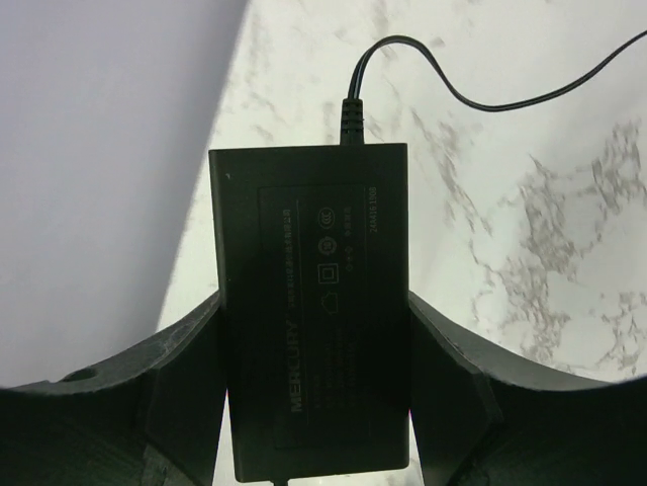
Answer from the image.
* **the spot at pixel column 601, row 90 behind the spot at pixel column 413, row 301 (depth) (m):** 0.102
